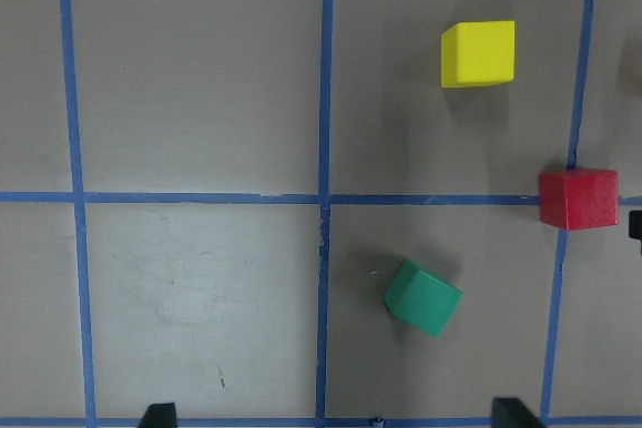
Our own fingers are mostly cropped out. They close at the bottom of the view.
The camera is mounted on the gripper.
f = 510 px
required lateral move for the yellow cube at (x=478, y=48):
right
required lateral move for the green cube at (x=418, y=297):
right
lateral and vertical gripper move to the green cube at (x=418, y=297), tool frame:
right 10.2 cm, down 4.1 cm
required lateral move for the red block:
right
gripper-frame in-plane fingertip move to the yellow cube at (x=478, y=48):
right 14.4 cm, up 17.7 cm
